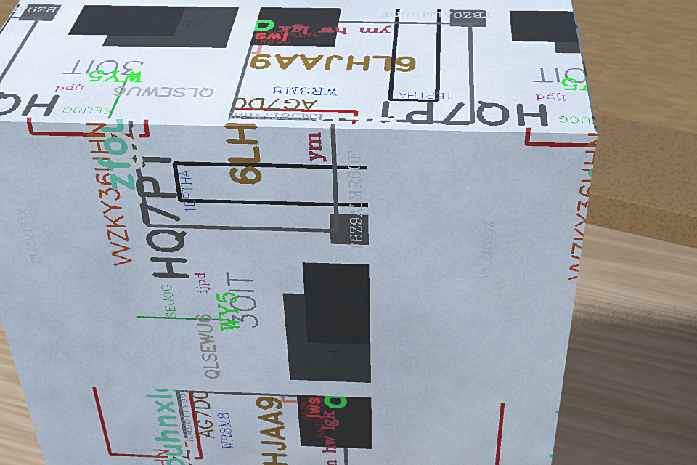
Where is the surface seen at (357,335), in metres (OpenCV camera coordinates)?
(0.002, 0.028, 0.294)

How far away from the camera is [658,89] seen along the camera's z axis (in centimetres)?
246.2

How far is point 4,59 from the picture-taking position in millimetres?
280

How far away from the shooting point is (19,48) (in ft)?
0.934

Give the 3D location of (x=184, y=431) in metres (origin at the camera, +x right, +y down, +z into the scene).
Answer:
(-0.048, 0.059, 0.324)

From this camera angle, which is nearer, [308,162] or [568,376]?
[308,162]

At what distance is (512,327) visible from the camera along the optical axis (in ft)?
0.945

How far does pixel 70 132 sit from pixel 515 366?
0.132 m

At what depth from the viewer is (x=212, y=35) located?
11.31 inches

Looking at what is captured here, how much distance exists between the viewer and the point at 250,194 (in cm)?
26.7

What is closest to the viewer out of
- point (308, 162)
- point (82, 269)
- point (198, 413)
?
point (308, 162)

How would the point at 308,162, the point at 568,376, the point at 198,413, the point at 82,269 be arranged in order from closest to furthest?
the point at 308,162 → the point at 82,269 → the point at 198,413 → the point at 568,376

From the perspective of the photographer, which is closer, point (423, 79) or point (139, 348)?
point (423, 79)

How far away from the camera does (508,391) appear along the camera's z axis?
0.303 metres

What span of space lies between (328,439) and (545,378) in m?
0.067

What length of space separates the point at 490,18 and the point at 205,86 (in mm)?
80

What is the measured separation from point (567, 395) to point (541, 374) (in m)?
0.185

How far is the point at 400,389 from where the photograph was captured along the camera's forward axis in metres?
0.306

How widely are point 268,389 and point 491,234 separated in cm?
8.3

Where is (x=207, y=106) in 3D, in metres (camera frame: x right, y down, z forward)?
(-0.034, -0.030, 0.260)

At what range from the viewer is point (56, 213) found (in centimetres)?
27.5

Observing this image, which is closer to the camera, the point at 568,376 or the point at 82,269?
the point at 82,269

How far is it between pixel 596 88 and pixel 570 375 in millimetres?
2076
